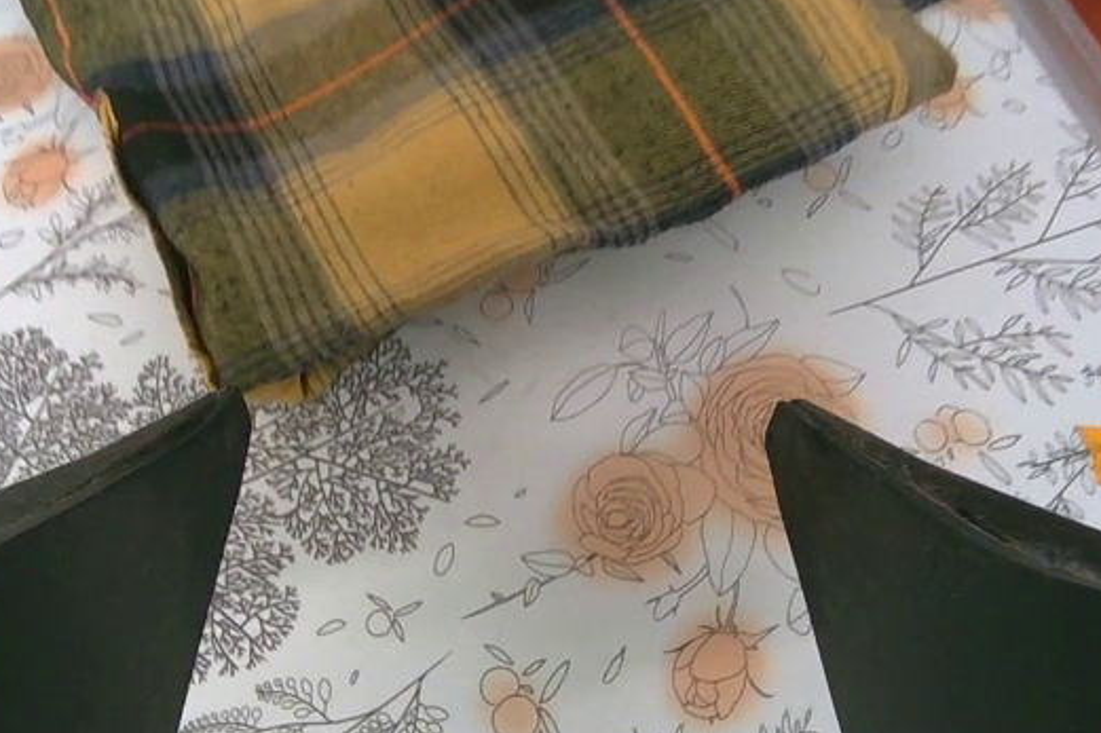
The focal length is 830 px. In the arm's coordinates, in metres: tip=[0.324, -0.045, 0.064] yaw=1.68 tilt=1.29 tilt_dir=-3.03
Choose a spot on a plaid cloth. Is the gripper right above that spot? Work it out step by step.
Plaid cloth: at (495, 39)
Where the gripper would land: (514, 486)
Error right in the picture ≈ -0.005 m
Error up in the picture ≈ 0.105 m
Picture right, in the arm's axes = (cos(yaw), sin(yaw)) = (cos(1.68), sin(1.68)) = (-0.109, 0.994)
Picture up, in the arm's axes = (-sin(yaw), cos(yaw)) = (-0.994, -0.109)
Move = error right · picture right + error up · picture up = -0.005 · (-0.109, 0.994) + 0.105 · (-0.994, -0.109) = (-0.104, -0.016) m
Goal = tip + move = (0.324, -0.045) + (-0.104, -0.016) = (0.220, -0.061) m
Distance to move = √((-0.104)² + (-0.016)²) = 0.105 m
Lined up (within 0.02 m)? 0.105 ≥ 0.02, so no
